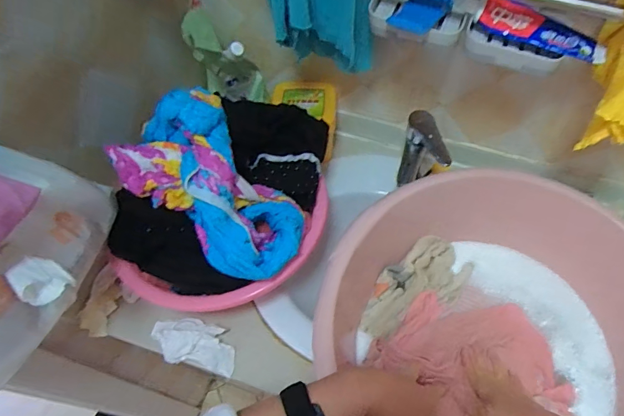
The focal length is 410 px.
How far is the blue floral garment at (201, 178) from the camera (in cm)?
53.7
